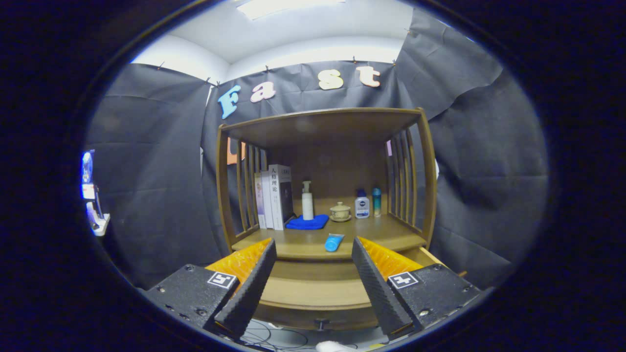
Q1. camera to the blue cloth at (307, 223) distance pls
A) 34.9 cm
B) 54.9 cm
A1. B) 54.9 cm

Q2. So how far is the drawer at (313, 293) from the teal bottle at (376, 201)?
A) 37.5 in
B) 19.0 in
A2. B) 19.0 in

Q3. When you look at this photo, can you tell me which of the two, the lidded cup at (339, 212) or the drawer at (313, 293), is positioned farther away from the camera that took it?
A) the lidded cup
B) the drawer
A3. A) the lidded cup

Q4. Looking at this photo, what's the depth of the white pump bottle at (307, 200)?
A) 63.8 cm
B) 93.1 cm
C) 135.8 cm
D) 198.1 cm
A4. A) 63.8 cm

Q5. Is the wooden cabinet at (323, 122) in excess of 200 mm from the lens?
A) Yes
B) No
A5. A) Yes

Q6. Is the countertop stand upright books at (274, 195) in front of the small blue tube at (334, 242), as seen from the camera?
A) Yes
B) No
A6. B) No

